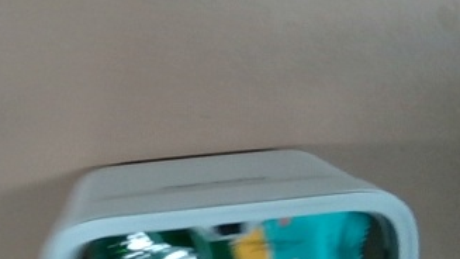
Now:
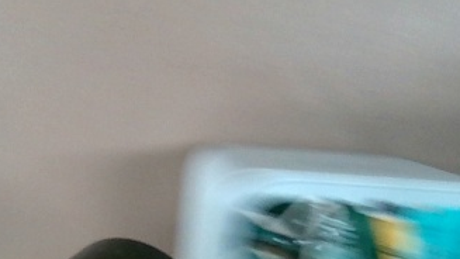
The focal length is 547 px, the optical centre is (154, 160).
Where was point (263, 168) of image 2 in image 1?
[95, 213]
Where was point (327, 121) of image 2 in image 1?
[214, 126]
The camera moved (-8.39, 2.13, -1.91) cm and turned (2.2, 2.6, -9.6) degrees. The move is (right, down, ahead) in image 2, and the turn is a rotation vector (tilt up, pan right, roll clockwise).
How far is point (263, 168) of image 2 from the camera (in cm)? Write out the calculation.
Match in image 1: (95, 213)
Lens distortion: small
With the camera's turn undone = (95, 213) rotated by (-2.2, -2.6, 9.6) degrees = (60, 222)
Shift in x = 60 - 263 = -203 px
Pixels from centre = 60 - 154 = -94 px
Depth = (focal length * move right - pixels from centre * move ahead) / shift = (547 * (-8.39) - (-94) * (-1.91)) / (-203) = (-4589.33 - 179.54) / (-203) = -4768.87 / (-203) = 23.5 cm
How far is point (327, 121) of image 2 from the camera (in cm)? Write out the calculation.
Match in image 1: (214, 126)
Lens distortion: small
With the camera's turn undone = (214, 126) rotated by (-2.2, -2.6, 9.6) degrees = (192, 155)
Shift in x = 192 - 327 = -135 px
Pixels from centre = 192 - 154 = 38 px
Depth = (focal length * move right - pixels from centre * move ahead) / shift = (547 * (-8.39) - 38 * (-1.91)) / (-135) = (-4589.33 - (-72.58)) / (-135) = -4516.75 / (-135) = 33.5 cm
